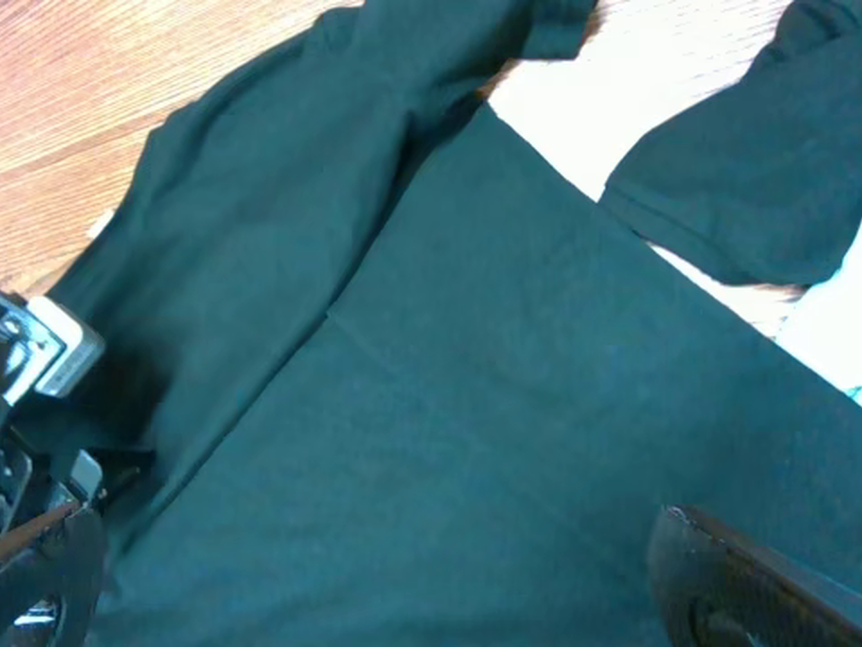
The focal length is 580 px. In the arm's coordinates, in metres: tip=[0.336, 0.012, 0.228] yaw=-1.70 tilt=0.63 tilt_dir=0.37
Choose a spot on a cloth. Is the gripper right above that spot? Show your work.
Cloth: at (426, 378)
Going straight down, the gripper lands at: (523, 434)
Gap right in the image ≈ -0.054 m
Gap up in the image ≈ 0.031 m
Image right, in the arm's axes = (cos(yaw), sin(yaw)) = (cos(-1.70), sin(-1.70)) = (-0.129, -0.992)
Image up, in the arm's axes = (-sin(yaw), cos(yaw)) = (0.992, -0.129)
Move = gap right × image right + gap up × image up = -0.054 × (-0.129, -0.992) + 0.031 × (0.992, -0.129) = (0.038, 0.050) m
Target = tip + move = (0.336, 0.012) + (0.038, 0.050) = (0.374, 0.062) m
Length of the move = √(0.038² + 0.050²) = 0.063 m
Lined up (within 0.02 m)? 0.063 ≥ 0.02, so no
